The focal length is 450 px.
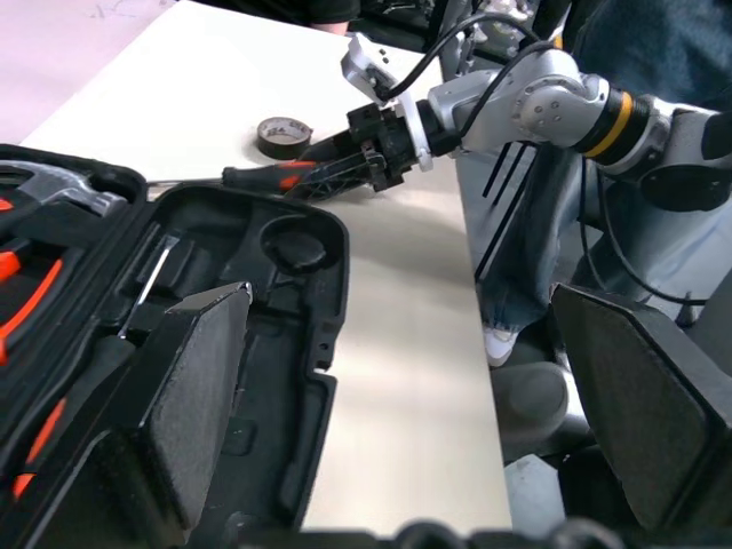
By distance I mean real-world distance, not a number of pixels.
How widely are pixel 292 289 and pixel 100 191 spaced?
0.163 meters

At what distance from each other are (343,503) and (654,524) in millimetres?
188

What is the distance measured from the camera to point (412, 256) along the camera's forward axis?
1.193 feet

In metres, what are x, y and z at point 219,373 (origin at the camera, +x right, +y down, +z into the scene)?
(-0.027, 0.018, 0.084)

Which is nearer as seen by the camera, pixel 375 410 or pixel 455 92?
pixel 375 410

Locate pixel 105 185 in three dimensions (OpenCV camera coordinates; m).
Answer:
(-0.187, -0.065, 0.325)

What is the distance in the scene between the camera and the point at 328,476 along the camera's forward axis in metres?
0.237

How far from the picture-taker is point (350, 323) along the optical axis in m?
0.308

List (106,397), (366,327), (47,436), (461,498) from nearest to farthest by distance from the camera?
(106,397), (47,436), (461,498), (366,327)

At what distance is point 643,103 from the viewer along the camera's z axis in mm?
339

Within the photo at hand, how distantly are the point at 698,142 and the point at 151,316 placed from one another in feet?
1.260

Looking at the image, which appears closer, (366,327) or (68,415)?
(68,415)

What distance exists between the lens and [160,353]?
0.223 feet

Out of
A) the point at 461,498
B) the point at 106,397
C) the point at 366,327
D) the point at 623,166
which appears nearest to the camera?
the point at 106,397

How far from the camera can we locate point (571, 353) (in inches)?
3.74

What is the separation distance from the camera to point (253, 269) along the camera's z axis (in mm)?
294

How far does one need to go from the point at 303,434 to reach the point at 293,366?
0.049 metres

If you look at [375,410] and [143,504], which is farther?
[375,410]

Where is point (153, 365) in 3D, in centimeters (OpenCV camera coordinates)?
(-3.1, 1.3, 6.6)

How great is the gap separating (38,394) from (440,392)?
216mm

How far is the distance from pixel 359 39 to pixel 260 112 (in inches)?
6.97

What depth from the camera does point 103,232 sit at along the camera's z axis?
288 millimetres

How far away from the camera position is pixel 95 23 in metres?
0.516
